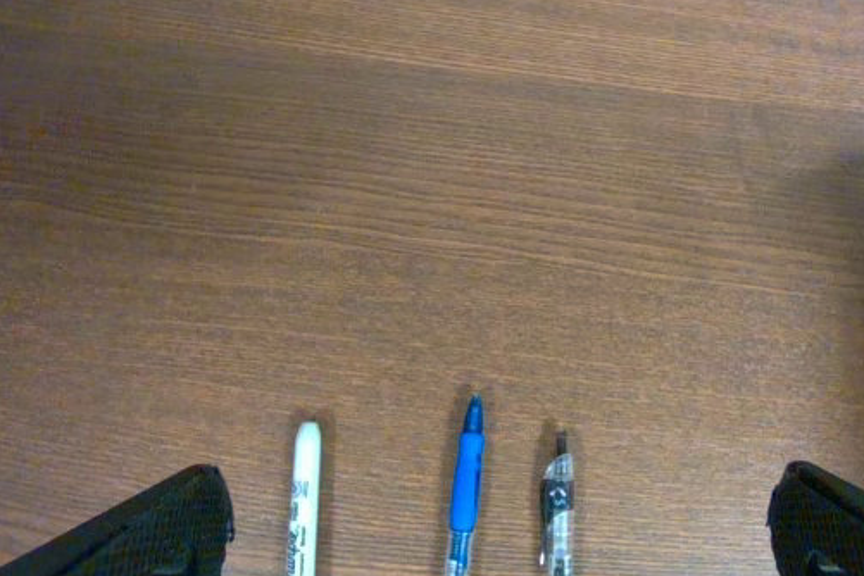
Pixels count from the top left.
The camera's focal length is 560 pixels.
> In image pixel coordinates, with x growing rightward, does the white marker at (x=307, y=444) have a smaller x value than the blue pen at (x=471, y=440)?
yes
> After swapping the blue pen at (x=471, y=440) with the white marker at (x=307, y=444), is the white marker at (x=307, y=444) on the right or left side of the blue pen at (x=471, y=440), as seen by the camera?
right
